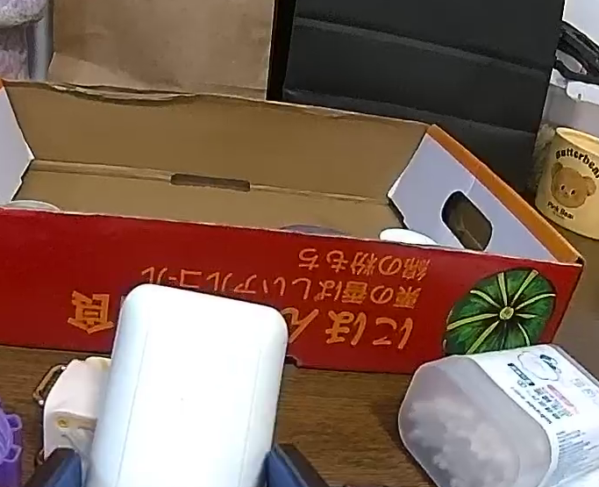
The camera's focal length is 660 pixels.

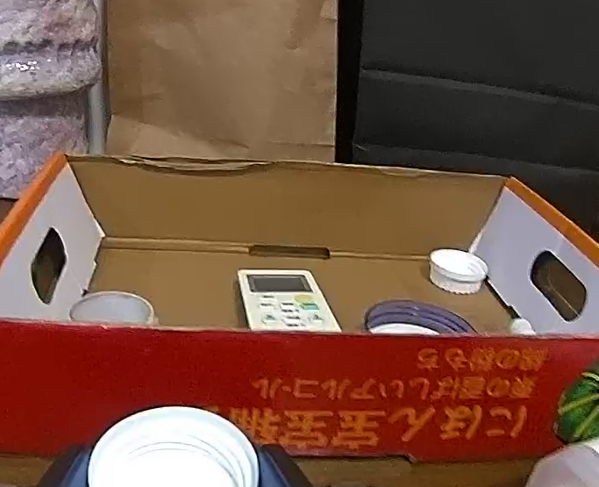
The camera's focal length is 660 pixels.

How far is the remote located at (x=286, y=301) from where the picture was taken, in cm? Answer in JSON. {"value_cm": 36.6}
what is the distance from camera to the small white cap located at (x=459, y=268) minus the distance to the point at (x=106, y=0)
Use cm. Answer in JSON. {"value_cm": -10.3}
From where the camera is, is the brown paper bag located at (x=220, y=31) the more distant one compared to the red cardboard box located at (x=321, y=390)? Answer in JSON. {"value": true}
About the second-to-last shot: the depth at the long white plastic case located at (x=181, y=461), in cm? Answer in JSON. {"value_cm": 13.3}
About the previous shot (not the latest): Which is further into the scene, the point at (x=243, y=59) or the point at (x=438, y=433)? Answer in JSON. {"value": "point at (x=243, y=59)"}
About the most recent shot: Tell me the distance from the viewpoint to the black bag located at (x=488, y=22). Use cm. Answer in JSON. {"value_cm": 52.5}
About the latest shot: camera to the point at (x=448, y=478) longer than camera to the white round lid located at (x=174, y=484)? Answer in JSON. {"value": true}
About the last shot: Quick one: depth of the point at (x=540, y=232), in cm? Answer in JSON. {"value_cm": 42.0}
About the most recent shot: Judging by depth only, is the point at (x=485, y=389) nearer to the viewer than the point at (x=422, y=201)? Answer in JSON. {"value": true}
